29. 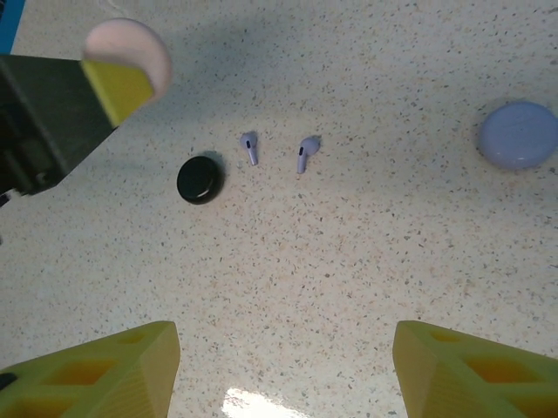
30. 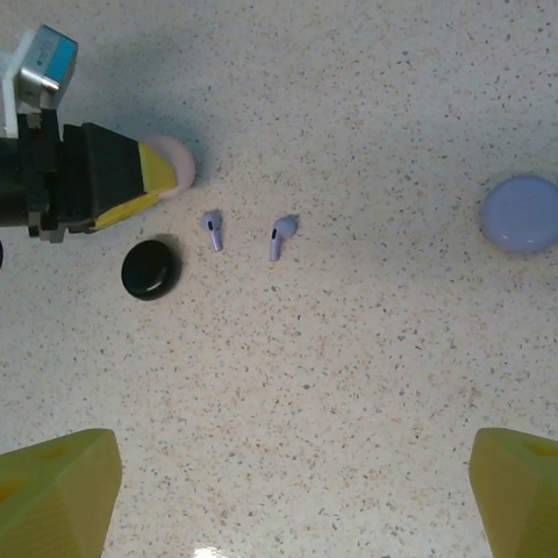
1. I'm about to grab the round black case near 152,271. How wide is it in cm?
4.9cm
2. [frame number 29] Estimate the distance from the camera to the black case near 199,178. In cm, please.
33.1cm
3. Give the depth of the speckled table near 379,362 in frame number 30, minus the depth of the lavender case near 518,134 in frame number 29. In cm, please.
6.1cm
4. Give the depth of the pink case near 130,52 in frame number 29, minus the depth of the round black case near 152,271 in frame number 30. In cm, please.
-15.4cm
